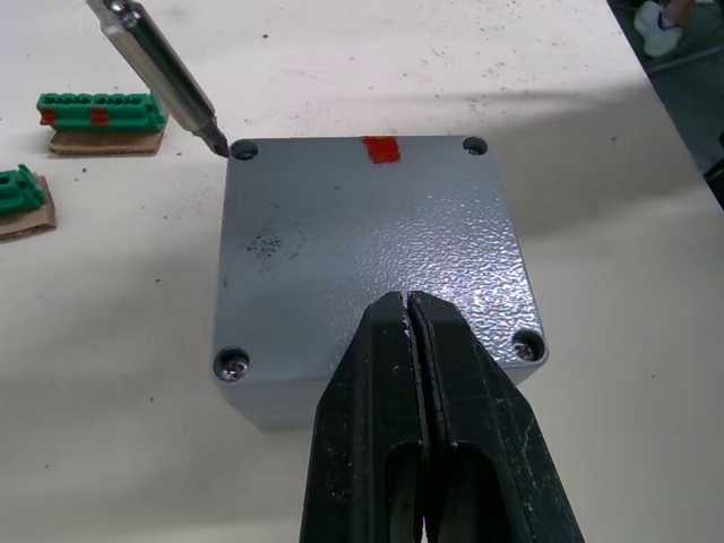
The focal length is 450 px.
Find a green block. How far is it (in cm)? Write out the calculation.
Position in the image: (66, 112)
Edges: (101, 94), (101, 130)
Apparent span = 130 - 94 = 36 px
Physical span ≈ 1.5 cm
Distance from the camera = focal length * physical span / apparent span = 450 * 1.5 / 36 = 18.8 cm
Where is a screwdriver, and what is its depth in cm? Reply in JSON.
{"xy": [129, 27], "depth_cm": 7.7}
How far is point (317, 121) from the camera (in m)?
0.212
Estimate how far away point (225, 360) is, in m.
0.097
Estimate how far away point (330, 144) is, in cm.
12.7
